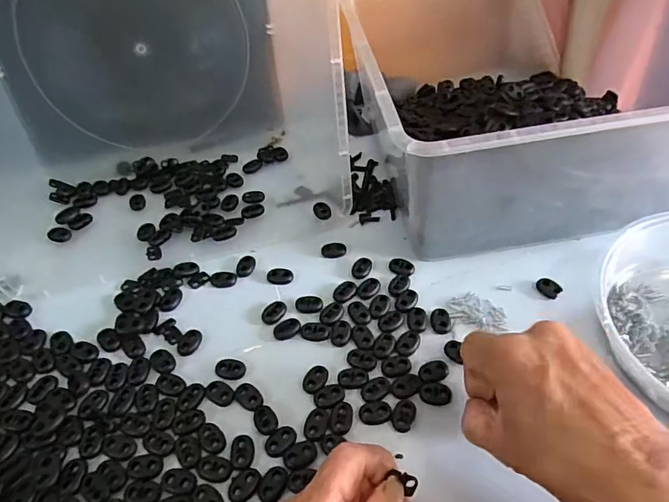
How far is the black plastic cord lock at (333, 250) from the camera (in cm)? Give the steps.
Endpoints: (320, 250), (346, 250)
Real size ≈ 2.3 cm
Size in pixels = 346 - 320 = 26 px
Focal length ≈ 480 px
Depth = focal length × real size / size in pixels = 480 × 2.3 / 26 = 42.5 cm
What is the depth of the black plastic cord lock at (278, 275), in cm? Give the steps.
Endpoints: (266, 276), (294, 276)
Real size ≈ 2.3 cm
Size in pixels = 294 - 266 = 28 px
Depth = focal length × real size / size in pixels = 480 × 2.3 / 28 = 39.4 cm
